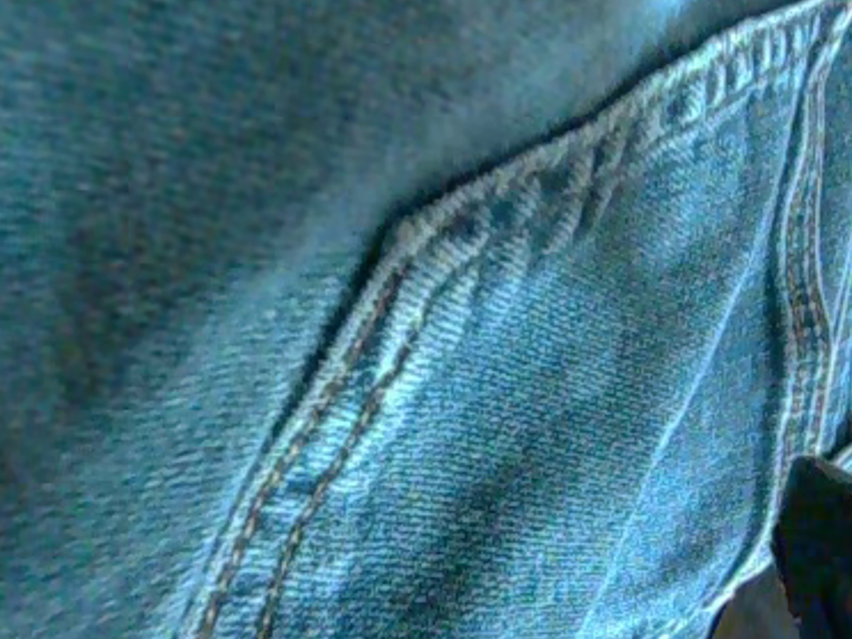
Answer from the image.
* **wrist-cam fingertip alignment to the jeans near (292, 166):** Left 0.9cm; up 5.2cm.
